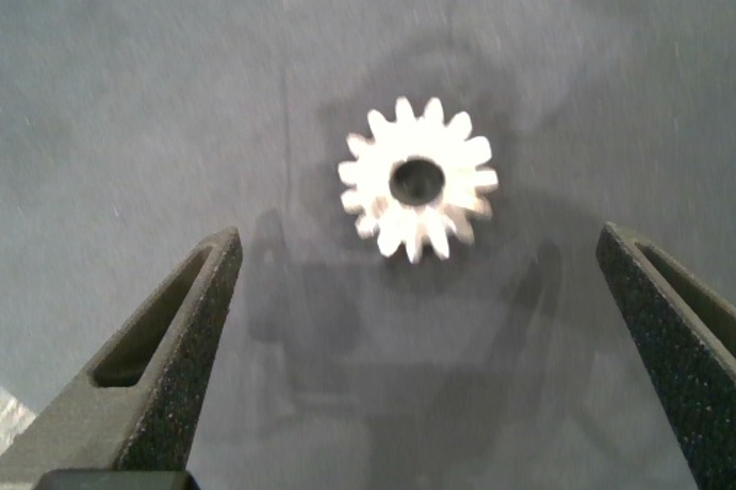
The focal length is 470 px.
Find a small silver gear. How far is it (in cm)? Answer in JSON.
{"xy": [418, 179], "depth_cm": 14.7}
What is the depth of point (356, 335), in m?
0.168
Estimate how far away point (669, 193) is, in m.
0.142
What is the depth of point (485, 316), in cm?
16.0
